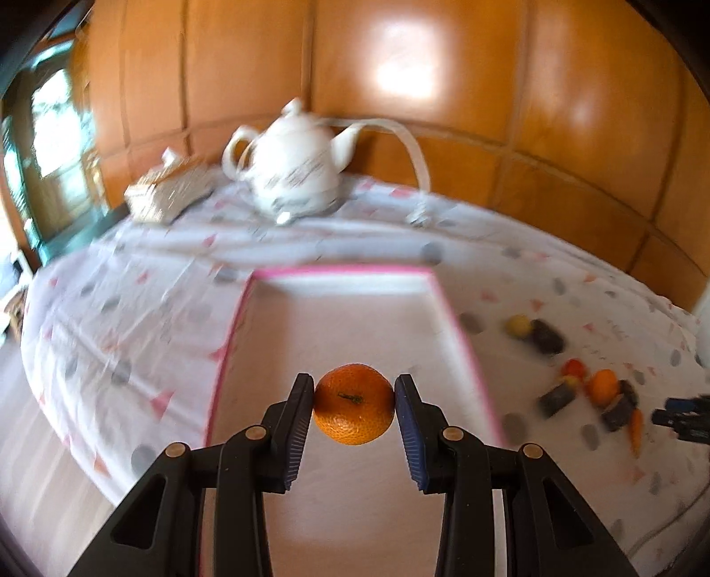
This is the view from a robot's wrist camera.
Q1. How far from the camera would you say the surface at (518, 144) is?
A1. Approx. 0.346 metres

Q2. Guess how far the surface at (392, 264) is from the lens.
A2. Approx. 0.330 metres

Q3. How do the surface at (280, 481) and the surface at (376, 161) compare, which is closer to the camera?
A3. The surface at (280, 481)

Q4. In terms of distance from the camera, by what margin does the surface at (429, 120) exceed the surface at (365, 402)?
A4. Approx. 0.271 metres

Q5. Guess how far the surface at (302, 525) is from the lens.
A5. Approx. 0.128 metres

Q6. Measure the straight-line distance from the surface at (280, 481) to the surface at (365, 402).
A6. Approx. 0.054 metres

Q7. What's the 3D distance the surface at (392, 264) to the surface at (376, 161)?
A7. Approx. 0.262 metres

